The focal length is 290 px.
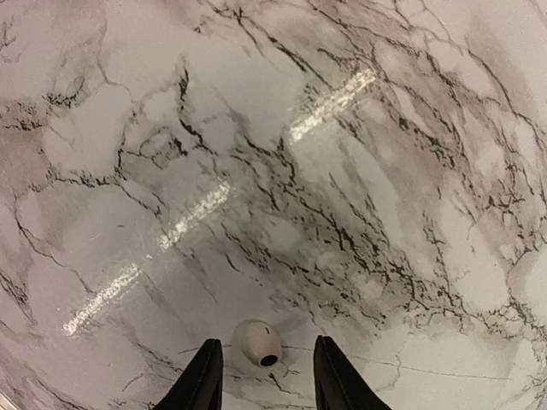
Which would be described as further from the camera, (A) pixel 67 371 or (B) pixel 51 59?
(A) pixel 67 371

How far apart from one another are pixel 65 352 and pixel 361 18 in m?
0.197

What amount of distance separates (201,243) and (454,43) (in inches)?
4.86

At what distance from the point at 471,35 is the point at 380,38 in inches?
1.73

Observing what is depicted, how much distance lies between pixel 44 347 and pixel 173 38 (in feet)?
0.525

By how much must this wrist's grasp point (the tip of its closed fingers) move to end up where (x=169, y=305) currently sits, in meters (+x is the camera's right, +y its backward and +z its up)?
(-0.039, -0.013, 0.012)

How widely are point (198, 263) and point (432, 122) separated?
99 mm

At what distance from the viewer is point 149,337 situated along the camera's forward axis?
10.9 centimetres

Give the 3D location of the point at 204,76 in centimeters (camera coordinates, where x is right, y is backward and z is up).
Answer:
(-2.0, -9.0, 4.2)

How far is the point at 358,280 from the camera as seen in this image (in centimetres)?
10.5

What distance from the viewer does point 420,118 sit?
0.093 meters

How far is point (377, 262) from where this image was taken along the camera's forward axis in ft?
0.340

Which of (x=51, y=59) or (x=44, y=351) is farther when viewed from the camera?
(x=44, y=351)

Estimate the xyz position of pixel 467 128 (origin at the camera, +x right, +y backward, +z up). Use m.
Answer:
(0.078, -0.094, 0.029)

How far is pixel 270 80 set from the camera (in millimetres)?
90

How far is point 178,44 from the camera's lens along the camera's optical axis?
0.087 metres

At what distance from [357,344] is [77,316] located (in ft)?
0.409

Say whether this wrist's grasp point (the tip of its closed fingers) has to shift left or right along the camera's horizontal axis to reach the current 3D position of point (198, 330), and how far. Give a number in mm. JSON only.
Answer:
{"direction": "left", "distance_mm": 28}

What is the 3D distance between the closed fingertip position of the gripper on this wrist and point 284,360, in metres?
0.024

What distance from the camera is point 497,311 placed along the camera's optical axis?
111 mm

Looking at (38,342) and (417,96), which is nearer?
(417,96)

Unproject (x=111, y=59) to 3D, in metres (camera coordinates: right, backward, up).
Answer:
(-0.056, -0.087, 0.052)

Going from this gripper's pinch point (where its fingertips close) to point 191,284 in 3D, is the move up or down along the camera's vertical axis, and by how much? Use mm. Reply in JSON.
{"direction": "up", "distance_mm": 21}

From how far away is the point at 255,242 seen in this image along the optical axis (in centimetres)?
10.1

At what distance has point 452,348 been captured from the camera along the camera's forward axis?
0.376 ft
